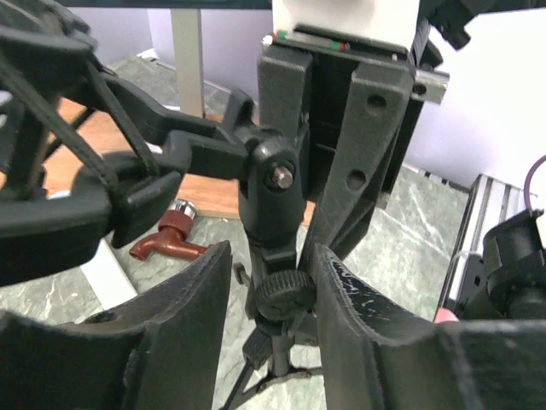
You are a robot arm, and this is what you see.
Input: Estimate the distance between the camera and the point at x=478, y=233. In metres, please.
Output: Close to 0.509 metres.
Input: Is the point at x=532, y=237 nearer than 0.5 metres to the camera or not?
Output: Yes.
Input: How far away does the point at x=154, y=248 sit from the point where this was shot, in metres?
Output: I'd say 0.425 metres.
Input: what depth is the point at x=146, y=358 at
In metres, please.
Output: Looks like 0.060 metres.
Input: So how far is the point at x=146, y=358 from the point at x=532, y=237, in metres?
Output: I'd say 0.348 metres.
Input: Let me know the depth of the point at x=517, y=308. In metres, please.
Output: It's 0.302 metres away.
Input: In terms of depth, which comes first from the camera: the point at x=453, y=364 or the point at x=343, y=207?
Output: The point at x=453, y=364 is the nearer one.
